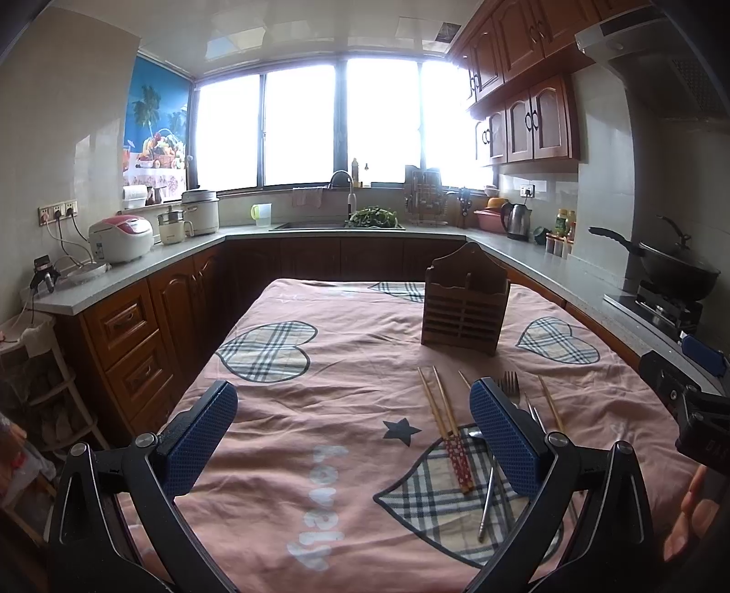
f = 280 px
How far off is pixel <226, 120> from pixel <447, 231>? Measure in m. Tell me briefly. -> My estimate is 2.06 m.
Camera-to-pixel <447, 231> range? Measure in m. Tell me briefly. -> It's 1.56 m away.
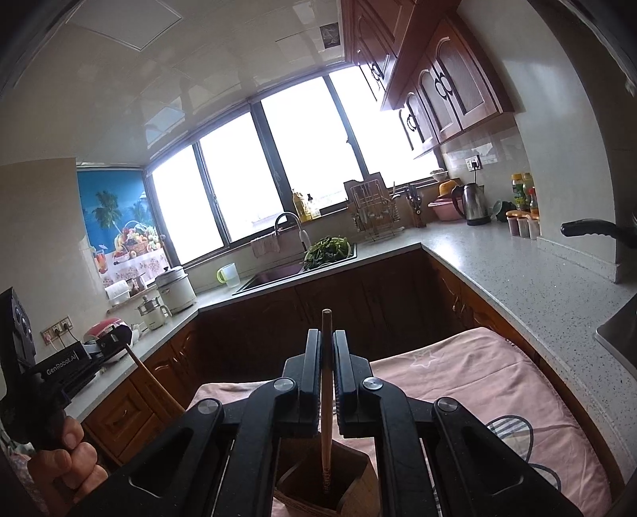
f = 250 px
How far off is pixel <266, 103> from pixel <386, 99>? Measure in m. Tell me briefly. -> My estimate is 1.06 m.
Camera-to-pixel <202, 267> range? Measure in m. Tell me briefly. -> It's 2.01 m away.
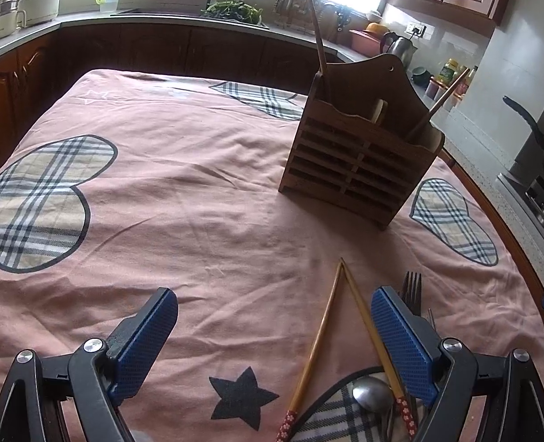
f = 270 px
How far off is pixel <127, 293> from pixel <241, 158>? Measure in m. Tell me briefly. -> My estimate is 0.21 m.
Camera-to-pixel <358, 65> range? Measure in m. Tell me briefly. -> It's 0.25 m away.
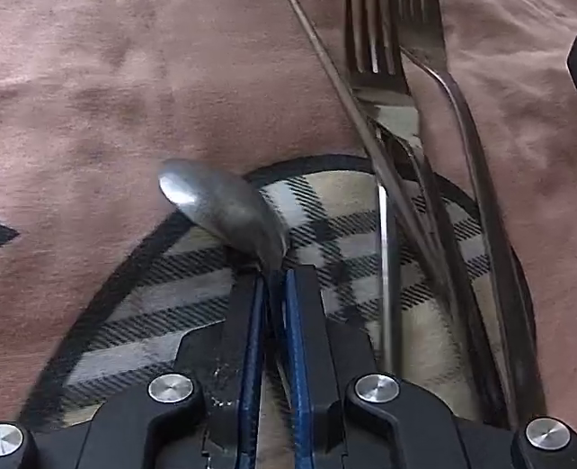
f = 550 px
How far off is pixel <57, 242> from pixel <412, 355>? Measure in m. Tell me briefly. -> My estimate is 0.09 m.
Camera-to-pixel <57, 242> range? Measure in m. Tell me briefly. -> It's 0.12 m away.
